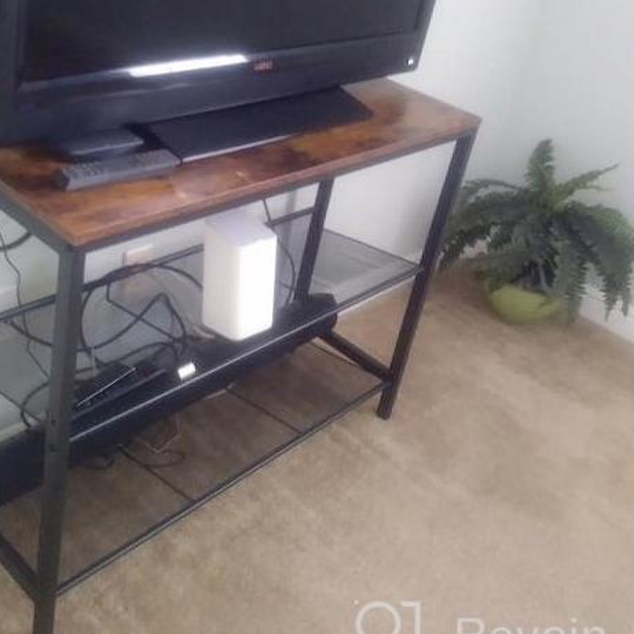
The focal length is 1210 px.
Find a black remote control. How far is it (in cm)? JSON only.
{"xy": [116, 169], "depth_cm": 183.0}
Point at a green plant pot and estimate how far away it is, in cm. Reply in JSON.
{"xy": [521, 304], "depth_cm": 307.4}
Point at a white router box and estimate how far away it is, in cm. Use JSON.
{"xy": [238, 275], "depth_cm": 211.9}
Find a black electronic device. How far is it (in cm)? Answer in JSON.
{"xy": [132, 405], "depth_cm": 205.7}
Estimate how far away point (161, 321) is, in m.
2.306
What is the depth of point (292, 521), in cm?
232.9
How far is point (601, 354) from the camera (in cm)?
309.5
